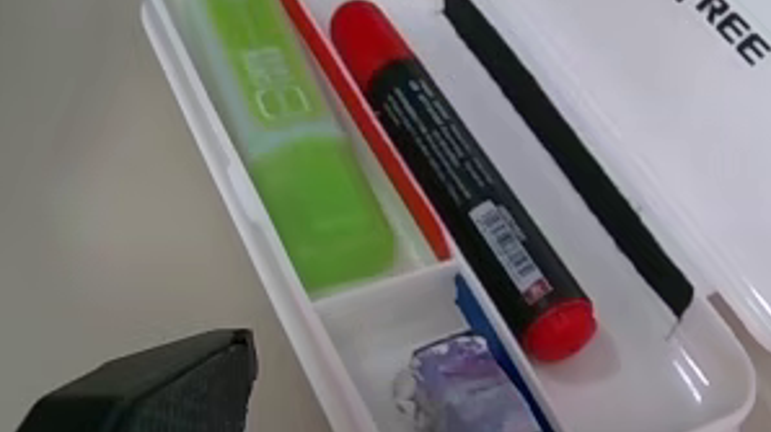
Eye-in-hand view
The physical width of the red marker @ (513, 257) comes out to 1.8 centimetres.
The distance from the red marker @ (513, 257) to the green highlighter @ (288, 135) is 6.9 centimetres.
Along the camera's viewing axis, the red marker @ (513, 257) is 25.1 centimetres out.
